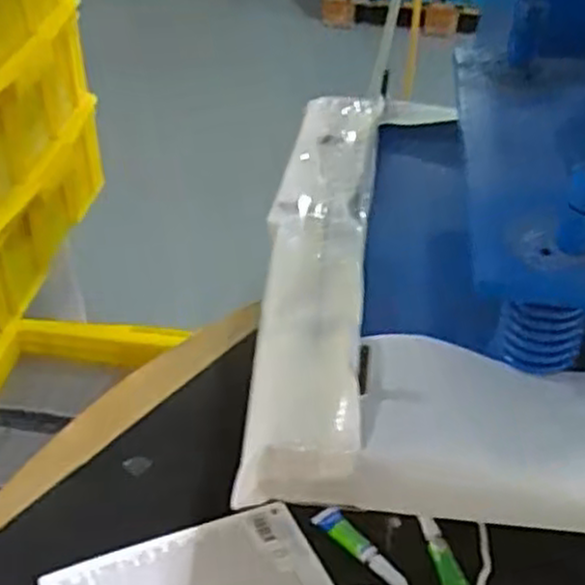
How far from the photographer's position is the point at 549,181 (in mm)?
429

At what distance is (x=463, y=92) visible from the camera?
56.4 cm

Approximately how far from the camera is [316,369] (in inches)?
16.80

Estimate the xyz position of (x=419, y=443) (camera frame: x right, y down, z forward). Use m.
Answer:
(0.067, 0.080, 0.395)

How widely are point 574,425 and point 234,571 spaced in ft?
0.792

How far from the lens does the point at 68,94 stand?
41.48 inches

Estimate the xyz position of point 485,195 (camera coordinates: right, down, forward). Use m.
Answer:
(0.122, -0.060, 0.479)

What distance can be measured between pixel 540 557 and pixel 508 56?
1.182ft

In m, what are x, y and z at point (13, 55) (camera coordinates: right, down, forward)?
(-0.318, -0.271, 0.924)

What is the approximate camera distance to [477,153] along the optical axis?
516 mm

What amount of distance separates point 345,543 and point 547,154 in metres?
0.282

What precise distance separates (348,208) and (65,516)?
292 millimetres

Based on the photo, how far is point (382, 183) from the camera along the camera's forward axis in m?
0.620

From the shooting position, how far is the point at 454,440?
0.395 m

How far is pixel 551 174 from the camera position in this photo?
1.413ft

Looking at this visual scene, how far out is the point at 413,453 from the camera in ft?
1.293
